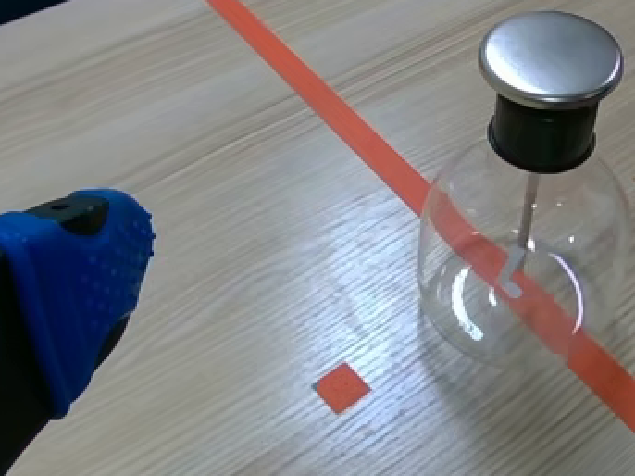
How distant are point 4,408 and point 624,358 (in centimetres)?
30.8

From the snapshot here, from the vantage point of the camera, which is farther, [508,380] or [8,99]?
[8,99]

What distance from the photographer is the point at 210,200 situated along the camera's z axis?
0.42 meters

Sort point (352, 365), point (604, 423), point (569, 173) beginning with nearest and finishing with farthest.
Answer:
point (569, 173) < point (604, 423) < point (352, 365)

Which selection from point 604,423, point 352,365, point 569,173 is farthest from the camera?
point 352,365

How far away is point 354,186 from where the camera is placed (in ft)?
1.36

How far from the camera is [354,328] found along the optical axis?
1.179 feet

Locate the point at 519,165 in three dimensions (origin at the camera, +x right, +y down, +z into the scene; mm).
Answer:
(75, -27, 266)

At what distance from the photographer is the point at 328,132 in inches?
17.51

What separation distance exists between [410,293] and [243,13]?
0.27 metres

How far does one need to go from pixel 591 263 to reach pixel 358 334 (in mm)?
117

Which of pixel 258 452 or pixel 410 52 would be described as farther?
pixel 410 52

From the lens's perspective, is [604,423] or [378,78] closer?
[604,423]

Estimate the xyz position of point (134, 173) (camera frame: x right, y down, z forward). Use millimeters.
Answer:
(-107, -39, 437)

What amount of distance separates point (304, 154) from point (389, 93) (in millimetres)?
74

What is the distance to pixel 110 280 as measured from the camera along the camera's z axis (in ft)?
0.35

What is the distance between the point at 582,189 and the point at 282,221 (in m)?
0.18

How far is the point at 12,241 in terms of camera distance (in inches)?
3.48

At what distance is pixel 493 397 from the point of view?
331 mm

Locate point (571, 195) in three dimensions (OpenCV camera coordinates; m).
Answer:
(0.097, -0.016, 0.272)

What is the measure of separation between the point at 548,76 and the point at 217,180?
0.23 meters

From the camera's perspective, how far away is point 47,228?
0.09m

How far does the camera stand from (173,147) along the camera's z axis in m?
0.45
